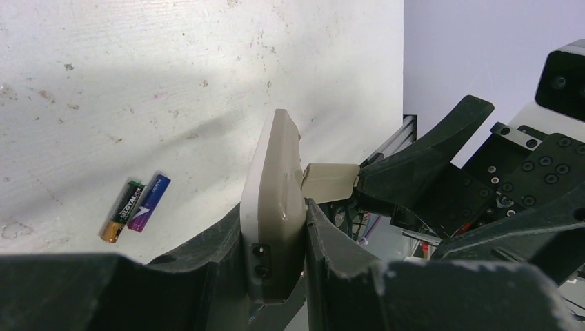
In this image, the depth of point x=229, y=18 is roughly 252 mm.
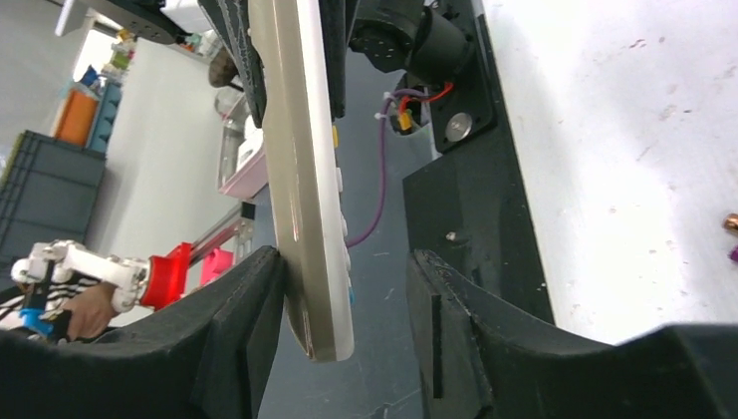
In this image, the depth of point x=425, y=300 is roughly 123 mm.
